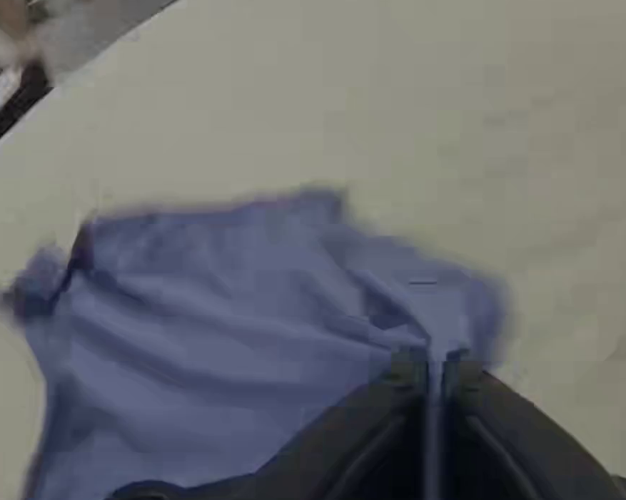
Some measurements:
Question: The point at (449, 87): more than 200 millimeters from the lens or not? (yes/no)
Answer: Yes

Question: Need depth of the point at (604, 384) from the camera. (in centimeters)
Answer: 17

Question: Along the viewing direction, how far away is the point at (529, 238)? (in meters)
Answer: 0.25

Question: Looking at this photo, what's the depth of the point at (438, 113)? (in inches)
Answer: 14

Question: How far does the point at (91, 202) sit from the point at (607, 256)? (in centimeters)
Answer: 49

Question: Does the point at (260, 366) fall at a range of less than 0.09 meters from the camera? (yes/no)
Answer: No

